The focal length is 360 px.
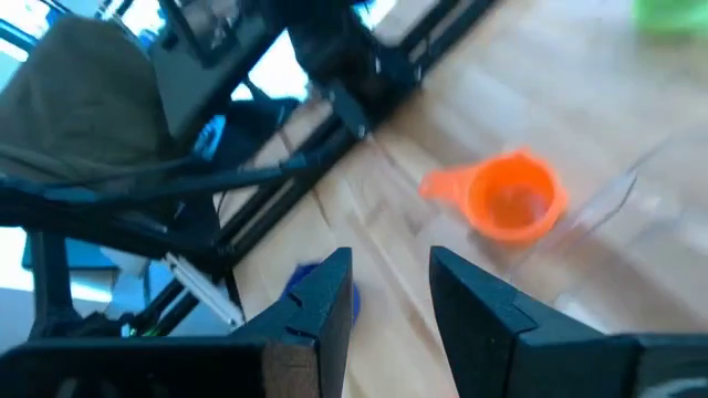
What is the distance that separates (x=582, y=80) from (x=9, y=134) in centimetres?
133.1

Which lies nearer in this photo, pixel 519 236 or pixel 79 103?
pixel 519 236

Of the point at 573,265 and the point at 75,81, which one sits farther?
the point at 75,81

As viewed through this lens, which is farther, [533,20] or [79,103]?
[79,103]

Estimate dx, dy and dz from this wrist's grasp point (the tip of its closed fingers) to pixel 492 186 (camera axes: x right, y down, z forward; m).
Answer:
(0.119, -0.032, 0.244)

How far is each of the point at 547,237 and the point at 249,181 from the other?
36.5 centimetres

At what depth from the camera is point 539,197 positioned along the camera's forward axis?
0.338 m

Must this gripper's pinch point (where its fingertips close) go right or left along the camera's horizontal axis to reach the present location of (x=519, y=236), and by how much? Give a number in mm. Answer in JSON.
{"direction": "right", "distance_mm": 131}

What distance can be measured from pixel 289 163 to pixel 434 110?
211mm

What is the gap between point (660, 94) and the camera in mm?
324

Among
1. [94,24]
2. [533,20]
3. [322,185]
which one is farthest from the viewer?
[94,24]

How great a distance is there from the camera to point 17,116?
0.970 metres

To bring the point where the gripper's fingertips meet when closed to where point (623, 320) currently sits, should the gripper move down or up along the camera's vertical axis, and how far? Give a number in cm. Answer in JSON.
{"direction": "down", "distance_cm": 7.6}

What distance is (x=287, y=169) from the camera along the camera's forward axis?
1.649ft

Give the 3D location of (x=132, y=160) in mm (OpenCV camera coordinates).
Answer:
(-737, -127, 1145)

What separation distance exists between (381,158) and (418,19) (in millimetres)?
220

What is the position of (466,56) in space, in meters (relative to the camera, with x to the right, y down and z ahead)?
(0.140, -0.190, 0.474)

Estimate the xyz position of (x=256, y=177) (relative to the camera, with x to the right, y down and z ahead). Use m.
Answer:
(-0.143, -0.031, 0.489)

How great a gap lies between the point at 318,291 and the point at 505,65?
44.3 cm

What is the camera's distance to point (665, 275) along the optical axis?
275mm

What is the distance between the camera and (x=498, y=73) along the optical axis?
0.434m

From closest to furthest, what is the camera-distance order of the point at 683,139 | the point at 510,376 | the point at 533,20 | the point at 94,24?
the point at 510,376, the point at 683,139, the point at 533,20, the point at 94,24

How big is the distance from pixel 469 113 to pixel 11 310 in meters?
3.238

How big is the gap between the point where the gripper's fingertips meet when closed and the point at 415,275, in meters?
0.298

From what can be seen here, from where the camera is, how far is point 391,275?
0.413 meters

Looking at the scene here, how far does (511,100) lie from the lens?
41.0cm

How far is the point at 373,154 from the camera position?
0.504 m
